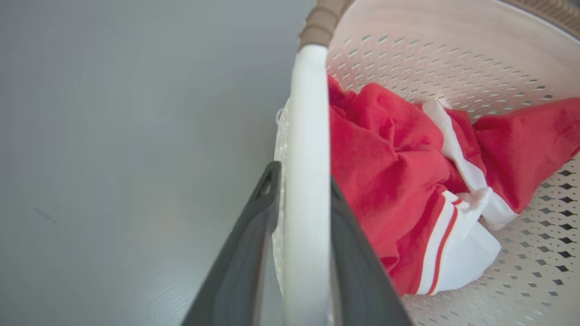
(1) The spot at (522,126) further away than the spot at (178,62)? Answer yes or no.
Solution: No
(2) What's the 3D distance the spot at (489,177) to the spot at (522,126)?
Solution: Approximately 2.0 in.
(3) How far does the spot at (449,101) sit from the spot at (175,107)?
Solution: That's roughly 10.4 in.
